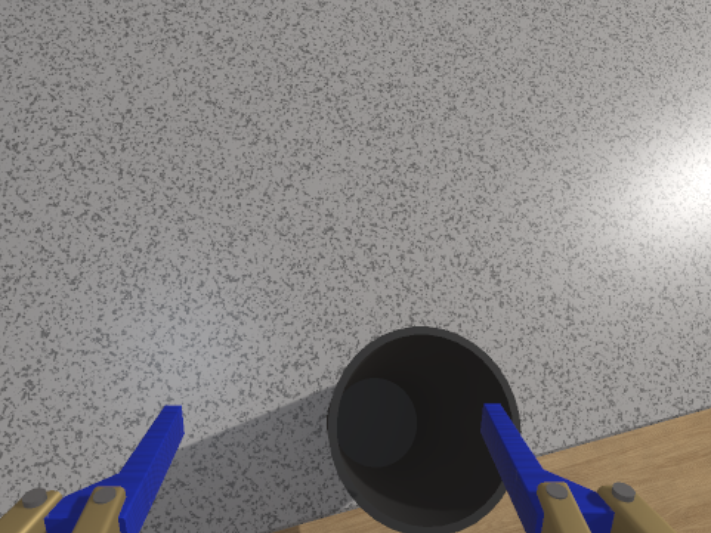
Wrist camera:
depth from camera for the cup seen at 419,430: That's 0.254 m.
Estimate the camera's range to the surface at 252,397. Depth: 0.251 m.
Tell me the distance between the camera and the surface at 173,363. Somewhere near 0.248 m.
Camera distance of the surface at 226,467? Close to 0.240 m.
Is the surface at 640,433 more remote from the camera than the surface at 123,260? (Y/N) Y
